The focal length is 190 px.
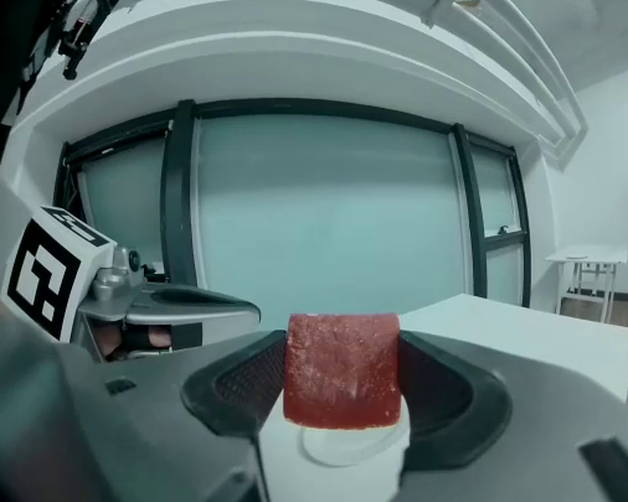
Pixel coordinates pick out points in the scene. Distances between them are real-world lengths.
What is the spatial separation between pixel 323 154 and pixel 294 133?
182mm

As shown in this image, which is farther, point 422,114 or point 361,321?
point 422,114

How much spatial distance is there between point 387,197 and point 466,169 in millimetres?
671

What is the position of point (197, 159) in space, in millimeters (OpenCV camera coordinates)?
(-559, -423, 777)

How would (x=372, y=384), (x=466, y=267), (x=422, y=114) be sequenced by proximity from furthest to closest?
(x=466, y=267) → (x=422, y=114) → (x=372, y=384)

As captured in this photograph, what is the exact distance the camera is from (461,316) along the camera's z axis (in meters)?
0.464

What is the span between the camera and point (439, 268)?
1041 mm

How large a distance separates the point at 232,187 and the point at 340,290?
2.338 ft

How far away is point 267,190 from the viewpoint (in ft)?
2.773

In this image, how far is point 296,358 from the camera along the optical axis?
0.090m

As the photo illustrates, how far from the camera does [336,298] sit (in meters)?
0.924

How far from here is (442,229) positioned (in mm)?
1033

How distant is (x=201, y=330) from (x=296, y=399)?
8.5 centimetres

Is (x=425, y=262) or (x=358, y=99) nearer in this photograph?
(x=358, y=99)

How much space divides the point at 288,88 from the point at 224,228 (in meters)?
0.720

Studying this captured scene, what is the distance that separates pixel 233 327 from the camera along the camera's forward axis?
14.7 centimetres

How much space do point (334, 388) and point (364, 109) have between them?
1.181m

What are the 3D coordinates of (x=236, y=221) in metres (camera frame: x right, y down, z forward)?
(-0.353, -0.132, 0.828)

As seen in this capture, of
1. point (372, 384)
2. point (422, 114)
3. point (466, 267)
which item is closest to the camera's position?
point (372, 384)

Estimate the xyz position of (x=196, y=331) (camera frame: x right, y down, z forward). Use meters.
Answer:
(-0.086, 0.059, 0.124)

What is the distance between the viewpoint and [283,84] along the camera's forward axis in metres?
0.684

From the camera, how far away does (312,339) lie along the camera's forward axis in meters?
0.092
